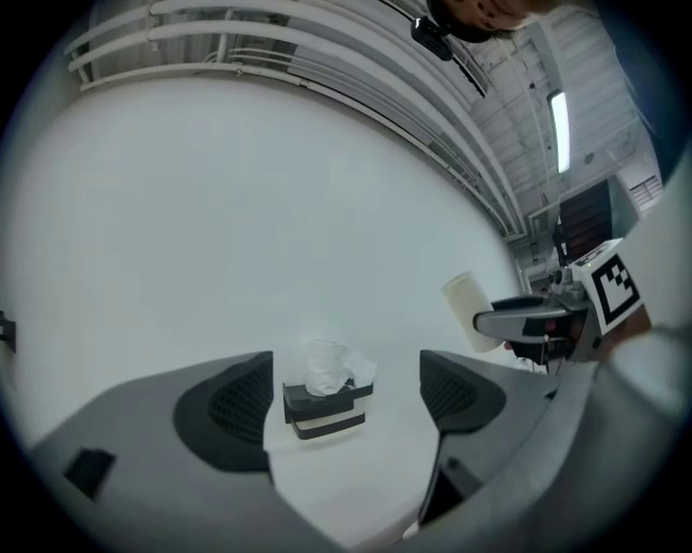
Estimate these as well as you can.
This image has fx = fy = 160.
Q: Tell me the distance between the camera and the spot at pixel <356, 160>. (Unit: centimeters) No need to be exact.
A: approx. 63cm
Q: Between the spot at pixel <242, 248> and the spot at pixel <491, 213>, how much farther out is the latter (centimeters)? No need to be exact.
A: approx. 150cm
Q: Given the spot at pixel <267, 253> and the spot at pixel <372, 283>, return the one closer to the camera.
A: the spot at pixel <267, 253>
